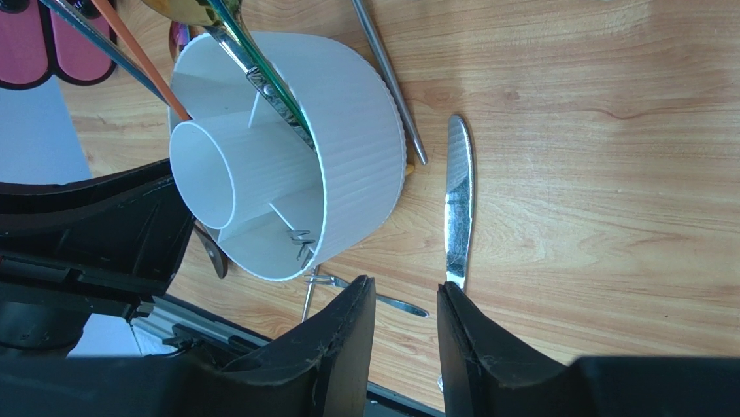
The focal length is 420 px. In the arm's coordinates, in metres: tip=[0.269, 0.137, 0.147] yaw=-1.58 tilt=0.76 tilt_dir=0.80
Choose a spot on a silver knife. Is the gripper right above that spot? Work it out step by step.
Silver knife: at (459, 205)
Spot straight below the gripper: (535, 191)
Gap right in the image: about -0.049 m
Gap up in the image: about -0.017 m
Image right, in the arm's axes = (cos(yaw), sin(yaw)) = (cos(-1.58), sin(-1.58)) = (-0.009, -1.000)
Image up, in the arm's axes = (-sin(yaw), cos(yaw)) = (1.000, -0.009)
Move = gap right * image right + gap up * image up = -0.049 * (-0.009, -1.000) + (-0.017) * (1.000, -0.009) = (-0.017, 0.049) m
Target = tip + move = (0.269, 0.137) + (-0.017, 0.049) = (0.252, 0.186) m
Distance to move = sqrt((-0.017)^2 + 0.049^2) = 0.052 m
Lined up (within 0.02 m)? 0.052 >= 0.02, so no
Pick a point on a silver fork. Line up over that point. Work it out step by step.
Silver fork: at (331, 280)
Spot straight below the gripper: (535, 191)
Gap right in the image: about -0.180 m
Gap up in the image: about -0.115 m
Image right, in the arm's axes = (cos(yaw), sin(yaw)) = (cos(-1.58), sin(-1.58)) = (-0.009, -1.000)
Image up, in the arm's axes = (-sin(yaw), cos(yaw)) = (1.000, -0.009)
Move = gap right * image right + gap up * image up = -0.180 * (-0.009, -1.000) + (-0.115) * (1.000, -0.009) = (-0.113, 0.181) m
Target = tip + move = (0.269, 0.137) + (-0.113, 0.181) = (0.156, 0.318) m
Distance to move = sqrt((-0.113)^2 + 0.181^2) = 0.213 m
Lined up before moving (within 0.02 m)? 0.213 >= 0.02, so no
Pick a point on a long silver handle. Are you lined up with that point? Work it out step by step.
Long silver handle: at (375, 41)
Spot straight below the gripper: (535, 191)
Gap right in the image: about -0.112 m
Gap up in the image: about 0.085 m
Image right, in the arm's axes = (cos(yaw), sin(yaw)) = (cos(-1.58), sin(-1.58)) = (-0.009, -1.000)
Image up, in the arm's axes = (-sin(yaw), cos(yaw)) = (1.000, -0.009)
Move = gap right * image right + gap up * image up = -0.112 * (-0.009, -1.000) + 0.085 * (1.000, -0.009) = (0.086, 0.111) m
Target = tip + move = (0.269, 0.137) + (0.086, 0.111) = (0.355, 0.248) m
Distance to move = sqrt(0.086^2 + 0.111^2) = 0.140 m
Lined up (within 0.02 m)? 0.140 >= 0.02, so no
